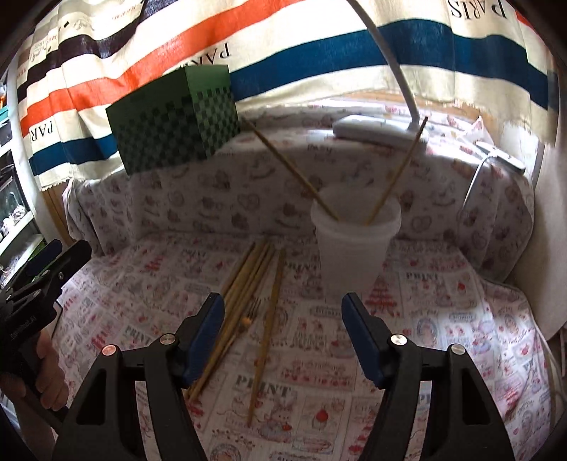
The spot at [187, 72] or the spot at [460, 216]: which one is farther away from the camera?
The spot at [460, 216].
how far away is the spot at [253, 284] from the camera in this shot
Roughly is fine.
27 centimetres.
the spot at [229, 382] further from lens than the spot at [300, 264]
No.
What's the depth of the spot at [189, 279] in this frame? Roughly is fine.
29 centimetres.
If you stretched a string from the spot at [240, 60] straight to the spot at [253, 284], how long would it be? Roughly is fine.
37 centimetres.
